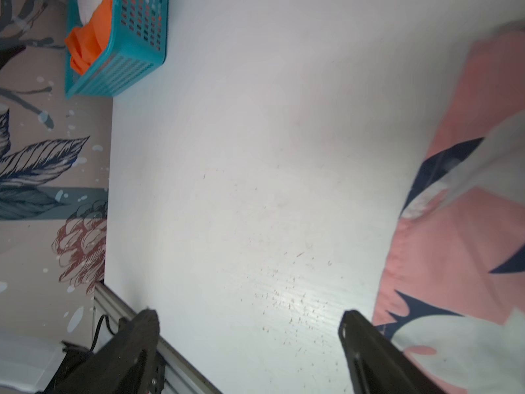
Tell me how far the end effector's fingertips are from the pink patterned shorts @ (478, 238). Tell me briefly.
=> 16.9 cm.
